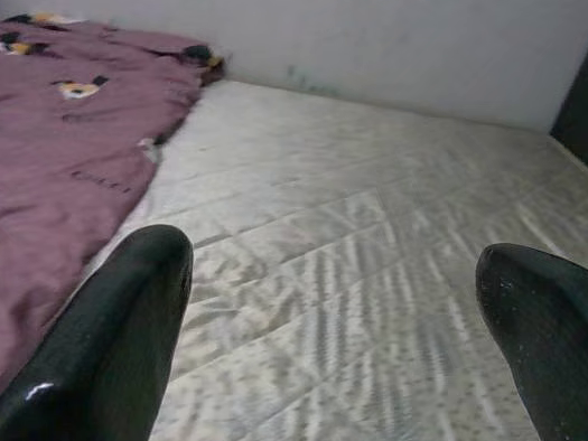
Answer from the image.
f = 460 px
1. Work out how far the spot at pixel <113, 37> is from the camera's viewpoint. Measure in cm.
The distance between the lens and the spot at pixel <113, 37> is 123.8cm.
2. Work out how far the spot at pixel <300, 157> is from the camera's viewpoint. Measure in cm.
The distance between the lens and the spot at pixel <300, 157> is 98.5cm.
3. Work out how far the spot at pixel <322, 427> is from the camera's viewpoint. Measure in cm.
The distance between the lens and the spot at pixel <322, 427> is 46.6cm.
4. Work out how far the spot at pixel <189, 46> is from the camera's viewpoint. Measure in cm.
The distance between the lens and the spot at pixel <189, 46> is 123.7cm.
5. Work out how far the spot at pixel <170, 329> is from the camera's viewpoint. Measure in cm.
The distance between the lens and the spot at pixel <170, 329> is 9.1cm.
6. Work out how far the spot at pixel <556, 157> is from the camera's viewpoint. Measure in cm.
The distance between the lens and the spot at pixel <556, 157> is 122.4cm.
